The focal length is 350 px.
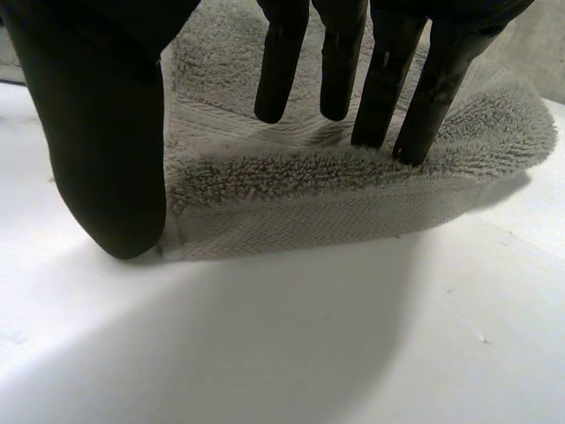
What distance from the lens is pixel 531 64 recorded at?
0.552m

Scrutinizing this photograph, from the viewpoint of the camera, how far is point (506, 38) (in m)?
0.562
